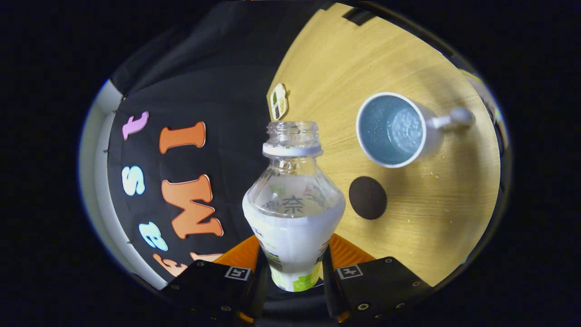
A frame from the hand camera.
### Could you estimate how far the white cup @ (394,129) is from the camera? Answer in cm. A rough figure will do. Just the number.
20

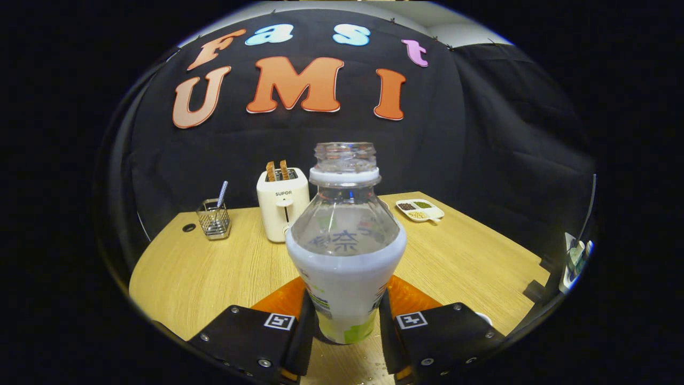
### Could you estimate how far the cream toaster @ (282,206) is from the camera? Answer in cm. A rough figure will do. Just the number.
34

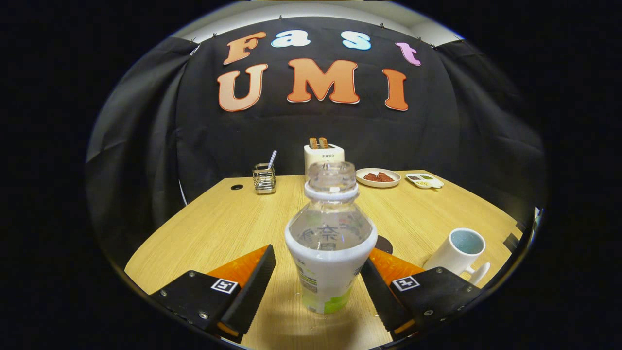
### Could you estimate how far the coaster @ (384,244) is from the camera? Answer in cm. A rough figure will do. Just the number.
28

